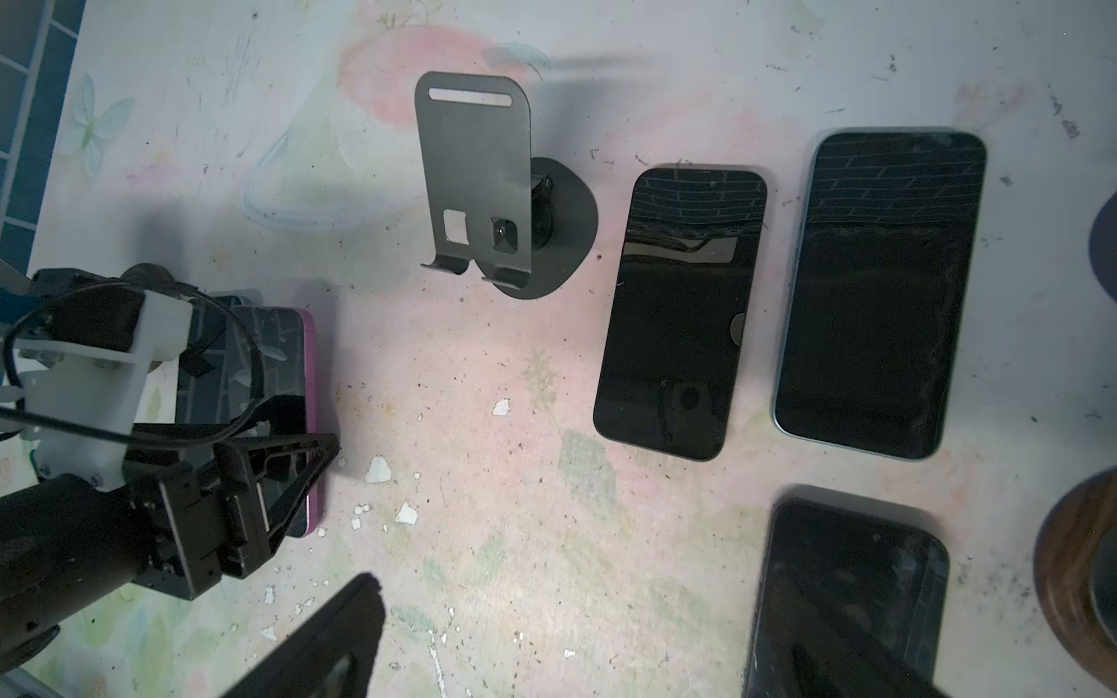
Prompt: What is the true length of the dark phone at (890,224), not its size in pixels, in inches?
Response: 6 inches

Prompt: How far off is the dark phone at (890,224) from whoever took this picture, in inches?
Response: 8 inches

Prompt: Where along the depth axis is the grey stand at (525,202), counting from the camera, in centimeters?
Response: 18 centimeters

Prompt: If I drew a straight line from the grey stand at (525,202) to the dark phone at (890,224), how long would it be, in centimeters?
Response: 18 centimeters

